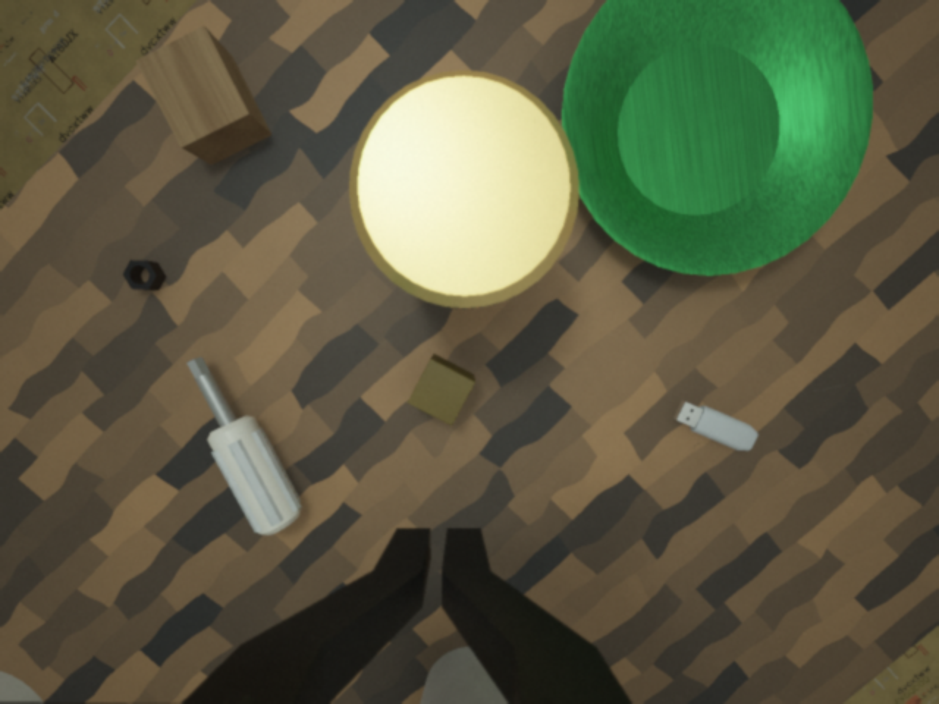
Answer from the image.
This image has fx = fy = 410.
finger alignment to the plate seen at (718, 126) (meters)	right by 0.145 / up by 0.167
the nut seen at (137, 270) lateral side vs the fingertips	left
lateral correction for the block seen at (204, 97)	left
